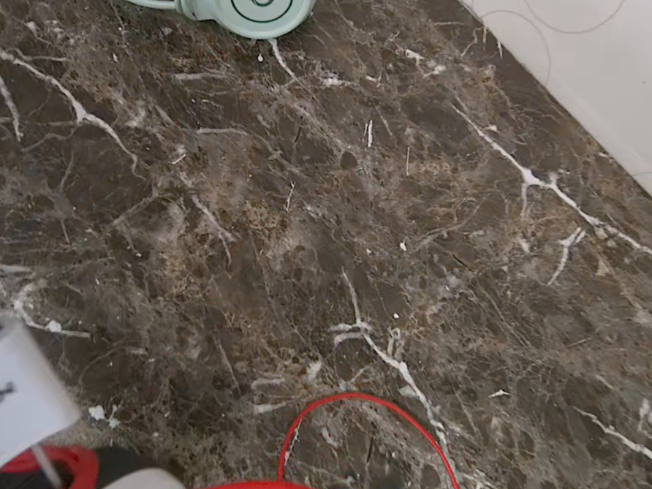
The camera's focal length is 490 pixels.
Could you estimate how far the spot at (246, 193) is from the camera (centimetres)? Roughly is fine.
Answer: around 41 centimeters
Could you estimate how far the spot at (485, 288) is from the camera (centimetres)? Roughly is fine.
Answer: around 42 centimeters
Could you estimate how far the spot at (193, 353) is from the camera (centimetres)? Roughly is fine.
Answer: around 37 centimeters
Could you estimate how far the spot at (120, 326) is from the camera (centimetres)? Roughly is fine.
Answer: around 37 centimeters
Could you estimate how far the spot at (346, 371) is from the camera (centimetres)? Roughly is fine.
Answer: around 38 centimeters
